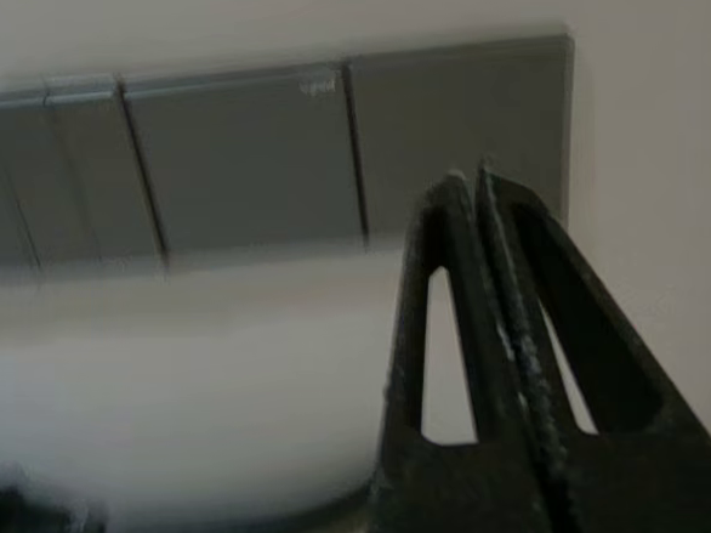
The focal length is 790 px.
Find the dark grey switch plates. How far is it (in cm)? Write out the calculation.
Pixel: (243, 163)
Edges: (146, 171), (354, 150)
Span in pixels = sqrt((354 - 146)^2 + (171 - 150)^2) = 209 px
Real span ≈ 8.4 cm
Depth = focal length * real span / span in pixels = 790 * 8.4 / 209 = 31.8 cm
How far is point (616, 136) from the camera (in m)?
0.315
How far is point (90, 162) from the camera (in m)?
0.311
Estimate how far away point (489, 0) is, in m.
0.283
